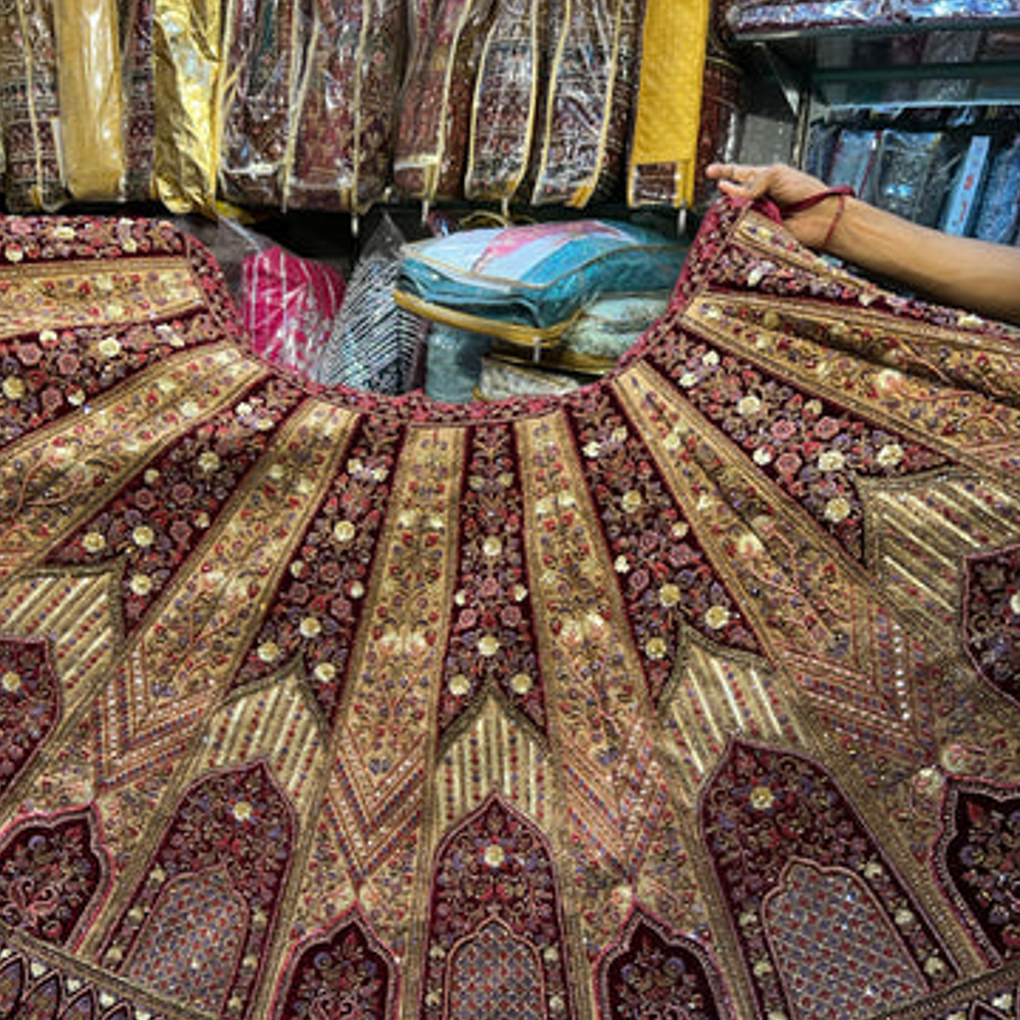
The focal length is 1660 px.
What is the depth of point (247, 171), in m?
2.295
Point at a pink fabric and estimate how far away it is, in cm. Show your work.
Pixel: (287, 307)
Edges: (276, 245), (301, 372)
Size in the image = √((301 − 276)² + (372 − 245)²) = 129 px
Actual size ≈ 18.0 cm
Distance = focal length × actual size / size in the image = 1660 × 18.0 / 129 = 231.6 cm
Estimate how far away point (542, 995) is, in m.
1.578
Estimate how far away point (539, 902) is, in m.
1.587
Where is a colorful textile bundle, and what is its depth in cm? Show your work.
Pixel: (534, 273)
Edges: (398, 290), (684, 256)
Size in the image = √((684 − 398)² + (290 − 256)²) = 288 px
Actual size ≈ 34.1 cm
Distance = focal length × actual size / size in the image = 1660 × 34.1 / 288 = 196.5 cm
